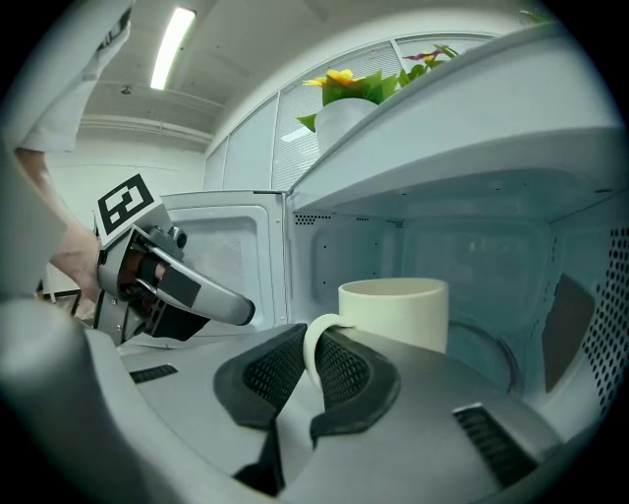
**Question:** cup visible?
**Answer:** yep

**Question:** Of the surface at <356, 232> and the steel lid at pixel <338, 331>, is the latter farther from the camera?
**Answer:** I can't tell, because I don't see any steel lid.

